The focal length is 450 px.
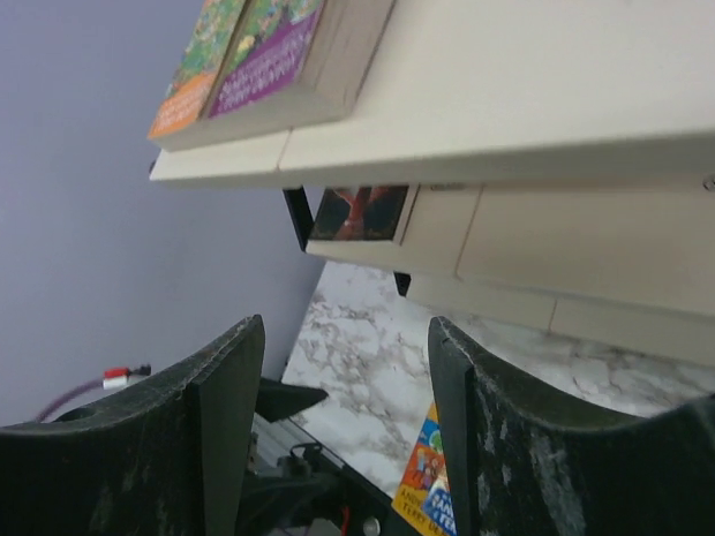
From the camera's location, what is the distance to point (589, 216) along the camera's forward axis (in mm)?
333

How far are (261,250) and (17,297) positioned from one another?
1.260 feet

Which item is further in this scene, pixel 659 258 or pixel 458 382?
pixel 659 258

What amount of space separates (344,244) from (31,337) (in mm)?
498

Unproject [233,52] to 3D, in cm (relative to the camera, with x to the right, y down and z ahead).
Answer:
(-8.6, -14.9, 31.1)

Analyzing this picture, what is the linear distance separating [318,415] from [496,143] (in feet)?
2.35

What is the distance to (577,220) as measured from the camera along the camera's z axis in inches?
13.33

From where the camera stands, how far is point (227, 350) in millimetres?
112

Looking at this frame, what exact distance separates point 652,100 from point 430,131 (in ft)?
0.26

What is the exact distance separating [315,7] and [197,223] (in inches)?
24.30

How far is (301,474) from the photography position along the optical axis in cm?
60.2

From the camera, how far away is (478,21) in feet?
0.61

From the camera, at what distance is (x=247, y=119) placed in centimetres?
27.3

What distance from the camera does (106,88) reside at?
66.1cm

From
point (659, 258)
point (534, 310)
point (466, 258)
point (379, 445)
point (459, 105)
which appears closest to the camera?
point (459, 105)

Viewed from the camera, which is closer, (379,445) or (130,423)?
(130,423)

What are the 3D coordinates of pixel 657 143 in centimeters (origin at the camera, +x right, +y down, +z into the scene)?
(8.3, -3.4, 12.3)

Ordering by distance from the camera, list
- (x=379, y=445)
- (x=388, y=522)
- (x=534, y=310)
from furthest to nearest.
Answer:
1. (x=379, y=445)
2. (x=388, y=522)
3. (x=534, y=310)

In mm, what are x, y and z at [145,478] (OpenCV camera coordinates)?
(-32, 32, 69)

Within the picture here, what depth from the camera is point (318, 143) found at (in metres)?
0.24

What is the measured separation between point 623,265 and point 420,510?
428mm

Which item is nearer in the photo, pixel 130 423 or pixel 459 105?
pixel 130 423

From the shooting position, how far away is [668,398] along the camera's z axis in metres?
0.45
